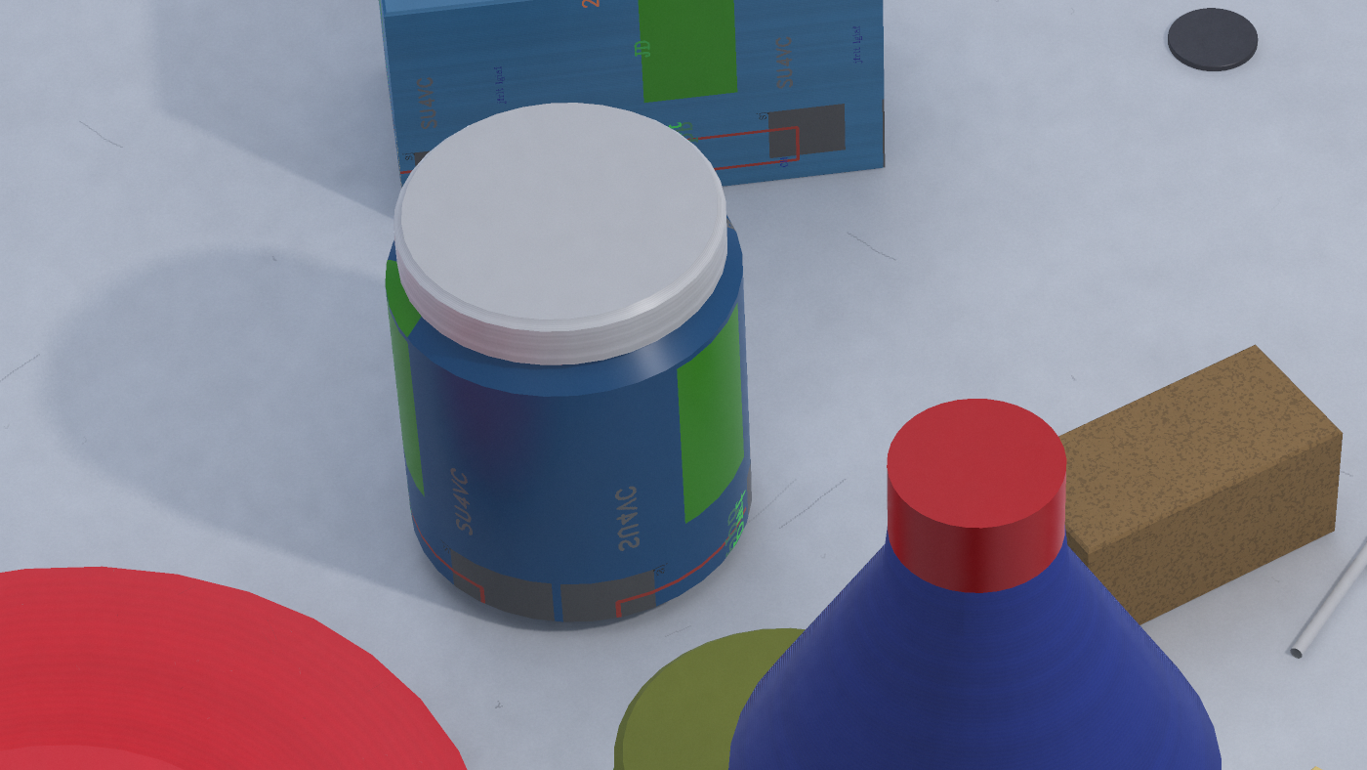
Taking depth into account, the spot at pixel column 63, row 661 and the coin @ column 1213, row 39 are fifteen inches apart.
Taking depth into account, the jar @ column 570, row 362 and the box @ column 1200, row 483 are six inches apart.
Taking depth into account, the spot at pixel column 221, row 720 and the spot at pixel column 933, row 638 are fifteen inches apart.
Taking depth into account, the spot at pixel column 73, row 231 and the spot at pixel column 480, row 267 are eight inches apart.
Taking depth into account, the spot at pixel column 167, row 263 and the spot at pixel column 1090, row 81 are ten inches apart.
